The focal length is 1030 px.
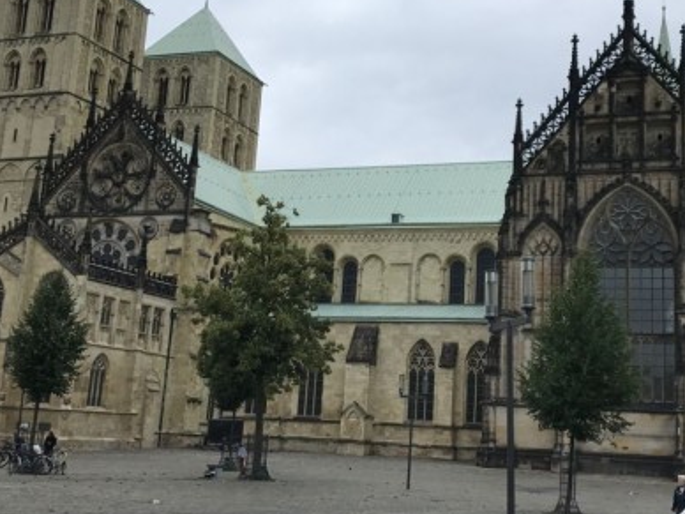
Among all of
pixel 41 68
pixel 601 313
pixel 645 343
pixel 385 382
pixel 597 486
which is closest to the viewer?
pixel 601 313

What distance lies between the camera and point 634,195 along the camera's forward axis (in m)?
53.3

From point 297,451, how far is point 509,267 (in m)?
18.0

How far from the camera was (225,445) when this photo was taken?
43762 millimetres

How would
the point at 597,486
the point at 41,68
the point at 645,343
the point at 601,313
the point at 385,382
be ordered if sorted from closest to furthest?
the point at 601,313 < the point at 597,486 < the point at 645,343 < the point at 385,382 < the point at 41,68

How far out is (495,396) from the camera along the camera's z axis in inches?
2084

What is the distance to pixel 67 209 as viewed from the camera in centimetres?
6658

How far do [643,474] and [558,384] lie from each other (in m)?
20.0

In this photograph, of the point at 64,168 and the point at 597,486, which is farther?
the point at 64,168

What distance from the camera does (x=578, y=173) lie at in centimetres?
5436

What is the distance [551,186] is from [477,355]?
11.5m

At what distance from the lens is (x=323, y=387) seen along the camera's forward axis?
63406 mm

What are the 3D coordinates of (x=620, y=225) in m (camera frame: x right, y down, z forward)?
(14.72, -1.66, 53.43)

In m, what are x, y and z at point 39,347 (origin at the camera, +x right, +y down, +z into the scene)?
(-13.05, 3.84, 45.99)

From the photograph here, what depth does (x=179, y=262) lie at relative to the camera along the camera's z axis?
204 ft

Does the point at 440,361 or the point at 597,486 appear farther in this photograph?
the point at 440,361

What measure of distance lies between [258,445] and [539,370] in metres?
11.9

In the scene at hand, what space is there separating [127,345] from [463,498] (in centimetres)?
2837

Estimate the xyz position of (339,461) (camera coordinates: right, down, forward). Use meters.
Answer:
(-0.08, 10.58, 54.29)

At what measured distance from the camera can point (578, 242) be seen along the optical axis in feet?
176

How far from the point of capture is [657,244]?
5247 cm

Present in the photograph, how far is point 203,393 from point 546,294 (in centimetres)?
2183
